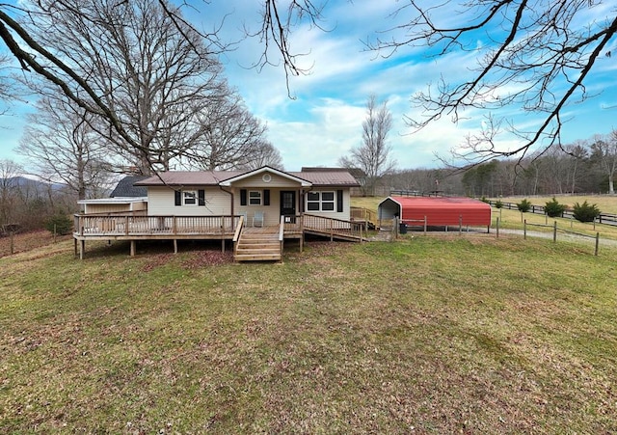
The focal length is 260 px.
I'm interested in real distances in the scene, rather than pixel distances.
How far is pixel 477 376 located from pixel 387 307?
97.7 inches

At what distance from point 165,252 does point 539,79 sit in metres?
13.0

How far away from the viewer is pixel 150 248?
12.5 meters

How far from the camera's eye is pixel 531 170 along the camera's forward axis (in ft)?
9.15

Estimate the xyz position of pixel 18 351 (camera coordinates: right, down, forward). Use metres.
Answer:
(-5.02, 2.32, 4.55)

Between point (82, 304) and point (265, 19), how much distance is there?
7814 mm

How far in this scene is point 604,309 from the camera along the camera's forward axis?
6.22 metres

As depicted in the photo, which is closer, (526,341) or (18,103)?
(526,341)

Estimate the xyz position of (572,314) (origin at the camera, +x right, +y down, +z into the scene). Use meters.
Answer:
(5.96, 2.20, 5.93)

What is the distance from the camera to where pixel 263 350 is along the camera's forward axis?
4570 mm

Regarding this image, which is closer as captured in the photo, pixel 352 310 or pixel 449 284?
pixel 352 310

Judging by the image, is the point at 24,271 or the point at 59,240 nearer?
the point at 24,271

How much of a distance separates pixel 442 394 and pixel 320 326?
2418 mm

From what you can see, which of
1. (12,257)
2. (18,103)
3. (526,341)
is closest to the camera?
(526,341)

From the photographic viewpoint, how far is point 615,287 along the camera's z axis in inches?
301

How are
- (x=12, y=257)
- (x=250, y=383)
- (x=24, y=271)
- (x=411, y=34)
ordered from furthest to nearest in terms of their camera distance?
(x=12, y=257) → (x=24, y=271) → (x=250, y=383) → (x=411, y=34)

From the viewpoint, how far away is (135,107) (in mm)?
17516

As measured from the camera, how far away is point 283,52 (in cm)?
248

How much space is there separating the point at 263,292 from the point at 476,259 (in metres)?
8.76

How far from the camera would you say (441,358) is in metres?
4.34

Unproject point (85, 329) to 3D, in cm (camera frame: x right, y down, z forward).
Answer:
(-454, 227, 534)

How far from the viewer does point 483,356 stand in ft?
14.5

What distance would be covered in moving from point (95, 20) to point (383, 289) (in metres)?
7.53
